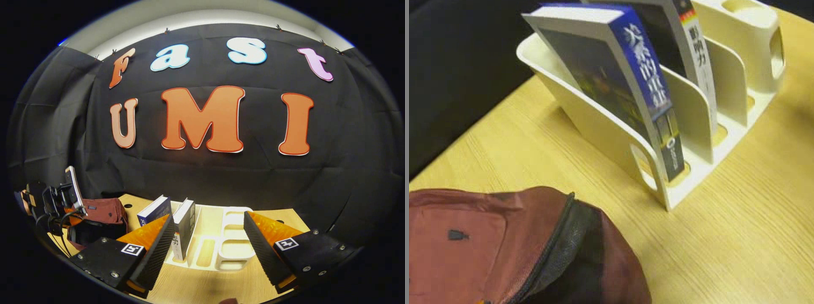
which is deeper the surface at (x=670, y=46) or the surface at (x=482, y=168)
The surface at (x=482, y=168).
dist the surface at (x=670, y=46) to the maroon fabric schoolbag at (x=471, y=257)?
Approximately 14.4 inches.
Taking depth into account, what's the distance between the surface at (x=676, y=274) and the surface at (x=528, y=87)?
Approximately 20.5 inches.
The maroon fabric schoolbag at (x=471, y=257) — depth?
Approximately 11.2 inches.
